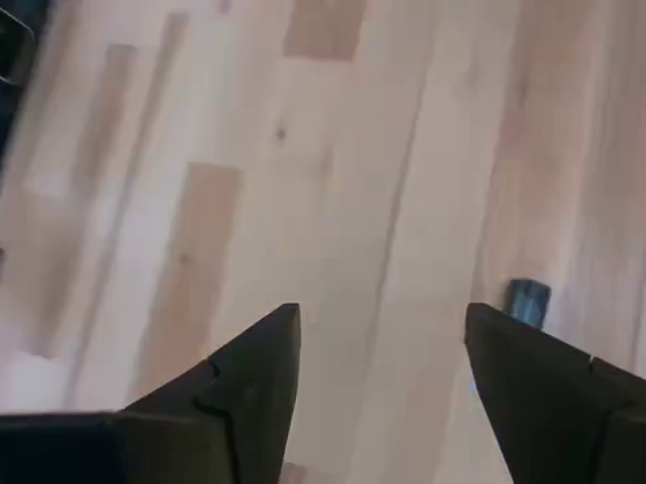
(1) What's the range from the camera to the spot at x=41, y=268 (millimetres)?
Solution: 292 mm.
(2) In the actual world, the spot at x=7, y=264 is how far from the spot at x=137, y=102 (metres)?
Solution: 0.140 m.
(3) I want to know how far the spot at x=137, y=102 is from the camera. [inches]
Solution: 11.5 in.
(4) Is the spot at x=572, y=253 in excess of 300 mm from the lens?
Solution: Nope.
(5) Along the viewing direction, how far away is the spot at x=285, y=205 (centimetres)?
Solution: 25.4 cm.
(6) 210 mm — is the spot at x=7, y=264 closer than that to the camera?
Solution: Nope.
